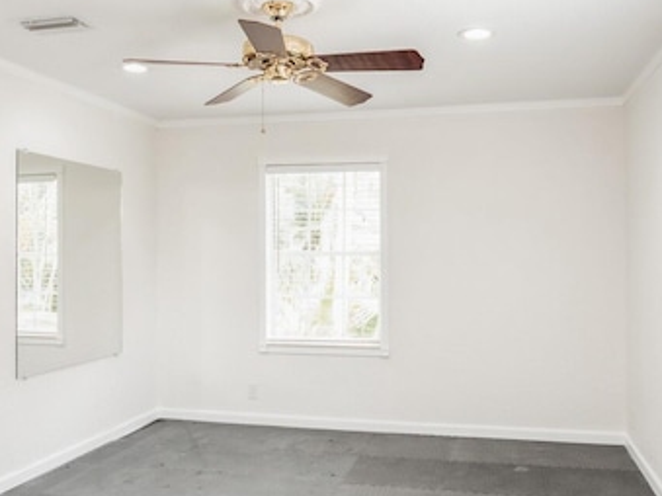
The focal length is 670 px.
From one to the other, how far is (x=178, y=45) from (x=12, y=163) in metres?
1.32

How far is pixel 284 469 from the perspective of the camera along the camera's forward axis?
4.36 metres

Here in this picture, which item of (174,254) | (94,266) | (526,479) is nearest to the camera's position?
(526,479)

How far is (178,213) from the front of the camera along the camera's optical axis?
573 centimetres

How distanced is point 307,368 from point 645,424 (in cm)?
251

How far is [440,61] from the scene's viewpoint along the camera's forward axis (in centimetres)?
399

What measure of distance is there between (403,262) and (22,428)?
2.89 metres

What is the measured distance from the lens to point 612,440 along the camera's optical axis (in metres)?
4.88

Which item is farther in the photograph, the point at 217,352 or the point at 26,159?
the point at 217,352

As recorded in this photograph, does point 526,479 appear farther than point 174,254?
No

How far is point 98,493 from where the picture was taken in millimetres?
3949

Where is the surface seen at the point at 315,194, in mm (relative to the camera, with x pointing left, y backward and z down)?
(126, -5551, -439)

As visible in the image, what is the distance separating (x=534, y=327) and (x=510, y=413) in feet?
2.22

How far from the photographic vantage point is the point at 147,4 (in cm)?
309

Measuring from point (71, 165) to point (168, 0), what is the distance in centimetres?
197

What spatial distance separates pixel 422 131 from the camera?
5264 mm

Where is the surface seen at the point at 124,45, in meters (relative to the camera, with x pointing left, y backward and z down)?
(1.12, -3.69, -1.09)

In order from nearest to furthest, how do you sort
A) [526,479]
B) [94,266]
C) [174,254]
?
[526,479] → [94,266] → [174,254]

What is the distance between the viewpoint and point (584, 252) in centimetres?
498

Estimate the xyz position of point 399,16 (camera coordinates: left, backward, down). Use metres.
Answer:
(-0.33, -3.24, -1.11)

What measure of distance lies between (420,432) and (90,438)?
2.45 meters

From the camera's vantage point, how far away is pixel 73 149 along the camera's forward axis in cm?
468
